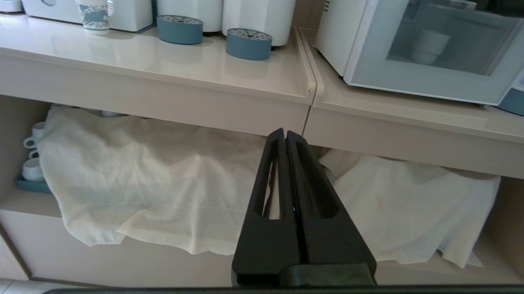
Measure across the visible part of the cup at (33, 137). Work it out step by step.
True size ~ 9.9 cm
Opposite edges: (27, 148), (43, 121)
Size in pixels = sqrt((43 - 27)**2 + (148 - 121)**2) = 31 px
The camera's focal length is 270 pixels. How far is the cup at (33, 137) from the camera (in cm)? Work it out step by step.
Depth = focal length * true size / size in pixels = 270 * 9.9 / 31 = 86.2 cm
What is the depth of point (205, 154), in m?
0.775
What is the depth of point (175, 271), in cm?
90.2
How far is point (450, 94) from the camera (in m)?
0.619
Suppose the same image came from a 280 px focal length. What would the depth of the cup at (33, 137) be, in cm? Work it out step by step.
Depth = focal length * true size / size in pixels = 280 * 9.9 / 31 = 89.4 cm
